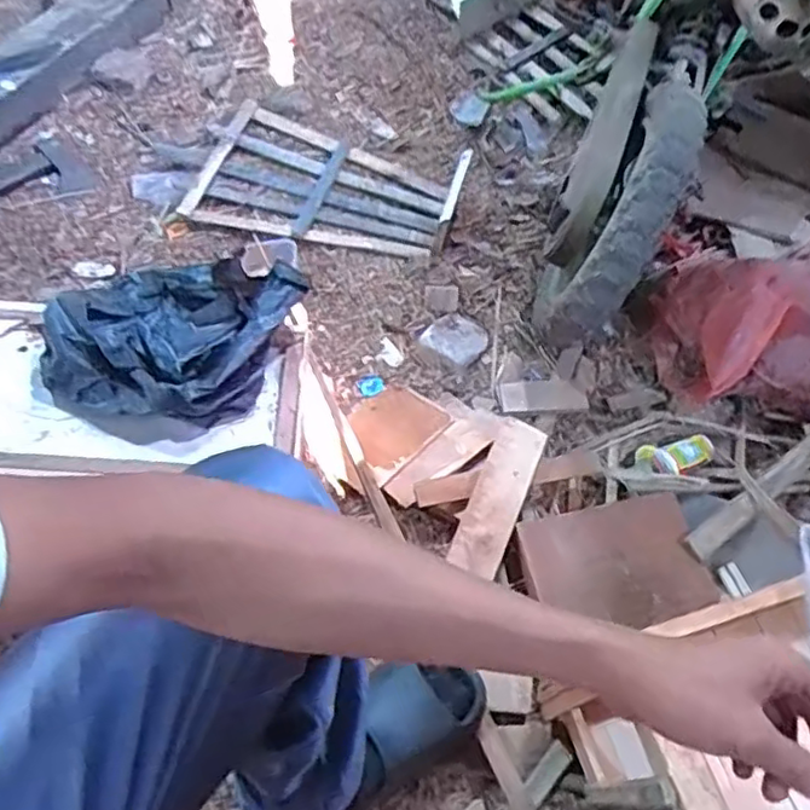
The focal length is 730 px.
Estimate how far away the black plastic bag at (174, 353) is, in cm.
69.5
